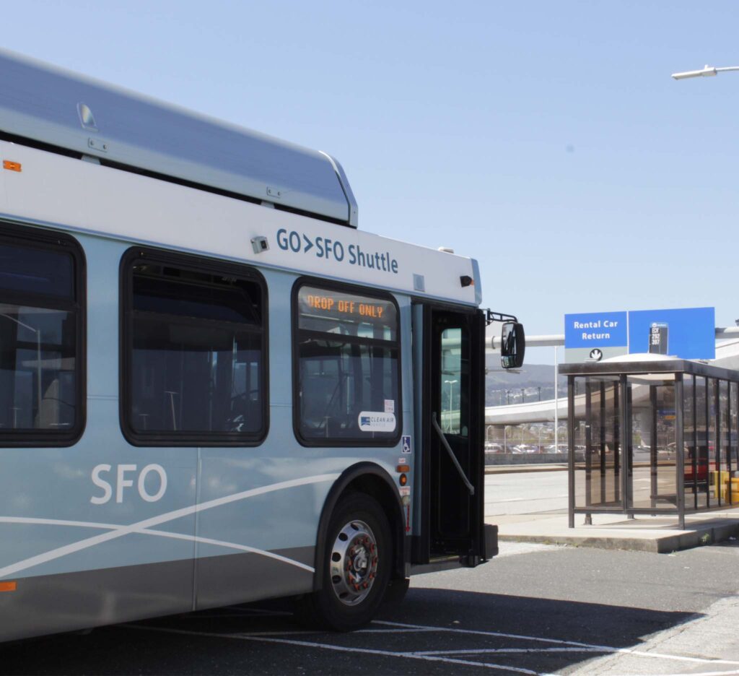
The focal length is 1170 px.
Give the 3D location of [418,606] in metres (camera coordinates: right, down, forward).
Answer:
(0.42, 2.33, 10.12)

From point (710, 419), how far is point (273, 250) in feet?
39.5

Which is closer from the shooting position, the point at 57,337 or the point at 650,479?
the point at 57,337

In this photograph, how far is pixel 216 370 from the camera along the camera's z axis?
24.4 ft

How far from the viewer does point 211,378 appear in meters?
7.41

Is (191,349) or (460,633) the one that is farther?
(460,633)

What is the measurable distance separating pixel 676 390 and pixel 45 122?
39.1ft

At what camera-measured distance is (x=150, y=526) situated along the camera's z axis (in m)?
6.81

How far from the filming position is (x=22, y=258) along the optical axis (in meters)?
6.23

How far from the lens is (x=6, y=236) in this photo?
6.15 m

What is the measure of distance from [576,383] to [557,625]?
840 centimetres

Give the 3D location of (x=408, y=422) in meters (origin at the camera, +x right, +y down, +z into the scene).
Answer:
(0.31, 0.67, 9.29)

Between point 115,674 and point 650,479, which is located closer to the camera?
point 115,674

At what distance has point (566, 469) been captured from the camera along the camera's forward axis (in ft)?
179

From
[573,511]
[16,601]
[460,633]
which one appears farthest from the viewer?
[573,511]

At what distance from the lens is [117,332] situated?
674 centimetres

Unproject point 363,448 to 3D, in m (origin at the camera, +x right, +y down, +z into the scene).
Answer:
(-0.05, 0.82, 8.71)

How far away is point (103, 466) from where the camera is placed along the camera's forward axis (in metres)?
6.51

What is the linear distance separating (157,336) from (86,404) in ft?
2.45

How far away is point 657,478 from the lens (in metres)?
17.2

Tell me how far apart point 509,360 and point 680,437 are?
7.13 meters

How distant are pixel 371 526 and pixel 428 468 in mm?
867

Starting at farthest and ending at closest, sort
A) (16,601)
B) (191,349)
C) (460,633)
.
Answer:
(460,633) → (191,349) → (16,601)
